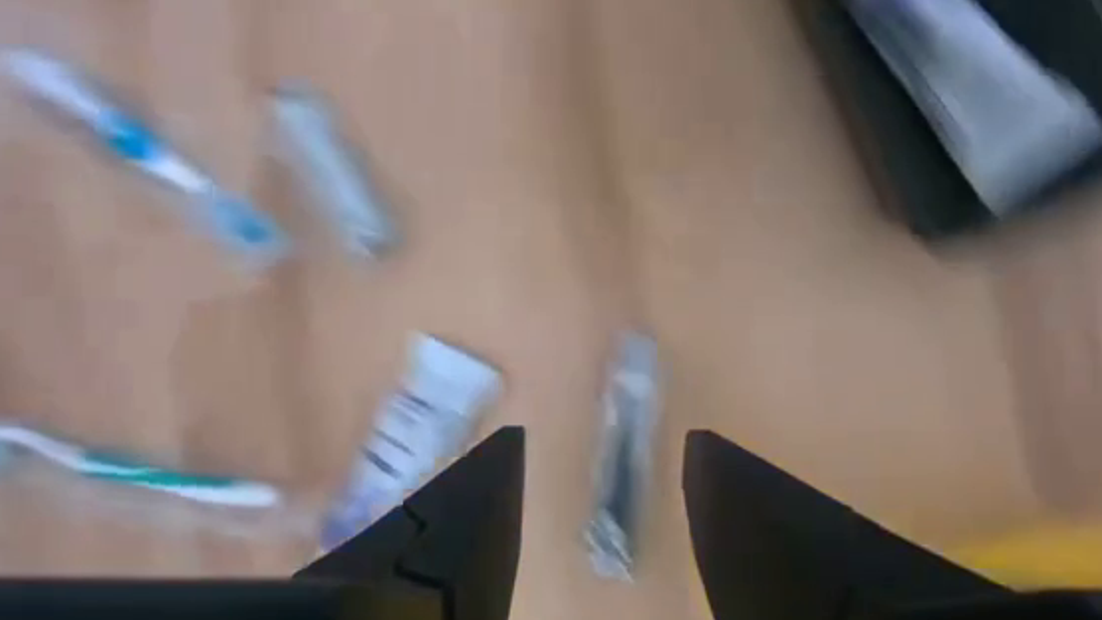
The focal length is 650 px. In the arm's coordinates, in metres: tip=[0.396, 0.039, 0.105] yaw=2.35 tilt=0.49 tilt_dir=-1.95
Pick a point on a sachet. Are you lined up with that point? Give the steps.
Sachet: at (618, 454)
Spot straight below the gripper: (658, 424)
Gap right in the image ~ -0.013 m
Gap up in the image ~ -0.010 m
Image right, in the arm's axes = (cos(yaw), sin(yaw)) = (cos(2.35), sin(2.35)) = (-0.703, 0.711)
Image up, in the arm's axes = (-sin(yaw), cos(yaw)) = (-0.711, -0.703)
Move = gap right * image right + gap up * image up = -0.013 * (-0.703, 0.711) + (-0.010) * (-0.711, -0.703) = (0.016, -0.002) m
New position = tip + move = (0.396, 0.039) + (0.016, -0.002) = (0.412, 0.037) m
Length of the move = sqrt(0.016**2 + (-0.002)**2) = 0.016 m
Lined up (within 0.02 m)? 0.016 < 0.02, so yes
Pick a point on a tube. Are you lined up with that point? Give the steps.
Tube: at (404, 442)
Spot straight below the gripper: (658, 424)
Gap right in the image ~ -0.085 m
Gap up in the image ~ -0.006 m
Image right, in the arm's axes = (cos(yaw), sin(yaw)) = (cos(2.35), sin(2.35)) = (-0.703, 0.711)
Image up, in the arm's axes = (-sin(yaw), cos(yaw)) = (-0.711, -0.703)
Move = gap right * image right + gap up * image up = -0.085 * (-0.703, 0.711) + (-0.006) * (-0.711, -0.703) = (0.064, -0.056) m
New position = tip + move = (0.396, 0.039) + (0.064, -0.056) = (0.460, -0.017) m
Length of the move = sqrt(0.064**2 + (-0.056)**2) = 0.085 m
Lined up (within 0.02 m)? 0.085 >= 0.02, so no
